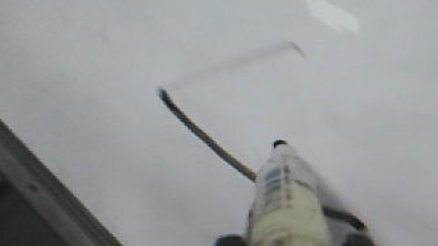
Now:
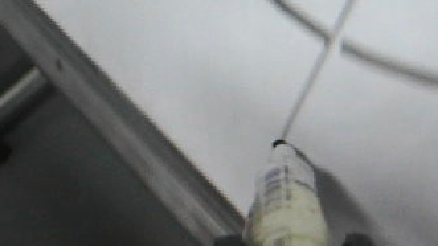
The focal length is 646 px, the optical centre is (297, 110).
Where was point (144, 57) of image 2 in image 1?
[109, 185]
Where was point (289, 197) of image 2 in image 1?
moved
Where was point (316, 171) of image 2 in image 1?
out of view
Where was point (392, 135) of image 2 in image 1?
out of view
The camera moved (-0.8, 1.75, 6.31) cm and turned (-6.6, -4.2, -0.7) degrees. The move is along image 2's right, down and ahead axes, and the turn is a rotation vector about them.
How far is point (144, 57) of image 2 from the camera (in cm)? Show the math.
Match in image 1: (109, 185)
Lens distortion: small
Corrected for the turn = (109, 185) rotated by (6.6, 4.2, 0.7) degrees = (160, 108)
Shift in y = 108 − 57 = 51 px
Pixels from centre = 108 − 110 = -2 px
Depth = (focal length × move down − pixels from centre × move ahead) ÷ shift = (646 × 1.75 − (-2) × 6.31) ÷ 51 = (1130.5 − (-12.62)) ÷ 51 = 1143.12 ÷ 51 = 22.4 cm
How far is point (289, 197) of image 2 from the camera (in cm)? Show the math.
Match in image 1: it moved, so can't triangulate
Estimated depth ≈ 11.9 cm
